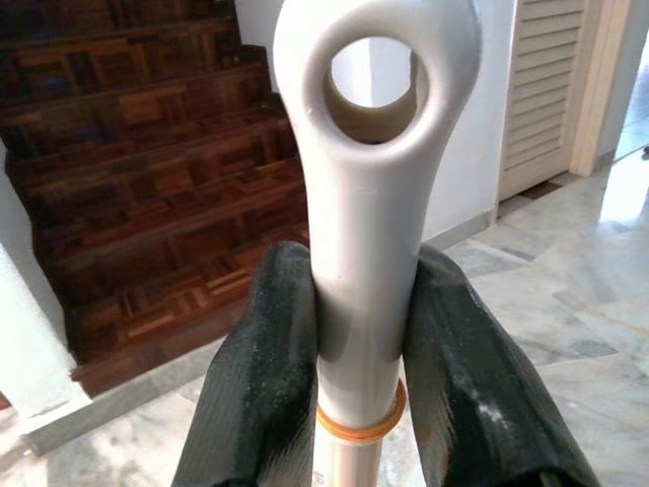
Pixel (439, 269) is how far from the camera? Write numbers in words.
Eight centimetres

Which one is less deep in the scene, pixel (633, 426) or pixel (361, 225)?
Pixel (361, 225)

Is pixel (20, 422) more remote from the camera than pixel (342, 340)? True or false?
True

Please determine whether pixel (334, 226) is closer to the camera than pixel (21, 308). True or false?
True

